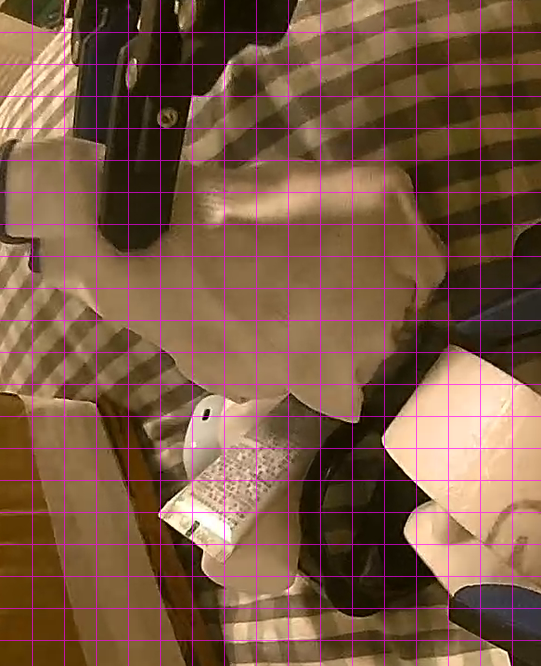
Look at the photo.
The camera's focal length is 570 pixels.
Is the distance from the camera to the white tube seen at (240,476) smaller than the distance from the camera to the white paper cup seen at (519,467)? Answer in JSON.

{"value": false}

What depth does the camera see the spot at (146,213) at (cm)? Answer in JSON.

{"value_cm": 14.3}

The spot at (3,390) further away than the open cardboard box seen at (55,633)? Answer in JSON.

{"value": true}

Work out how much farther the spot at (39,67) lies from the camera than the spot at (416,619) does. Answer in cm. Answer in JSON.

{"value_cm": 11.4}

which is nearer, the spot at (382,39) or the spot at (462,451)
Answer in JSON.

{"value": "spot at (462,451)"}

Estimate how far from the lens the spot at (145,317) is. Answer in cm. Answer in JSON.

{"value_cm": 16.3}

